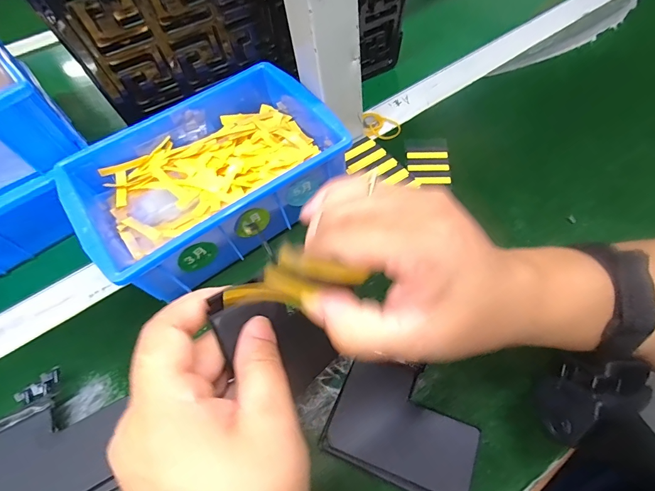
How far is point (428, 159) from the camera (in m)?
0.345
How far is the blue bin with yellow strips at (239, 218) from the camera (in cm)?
29.9
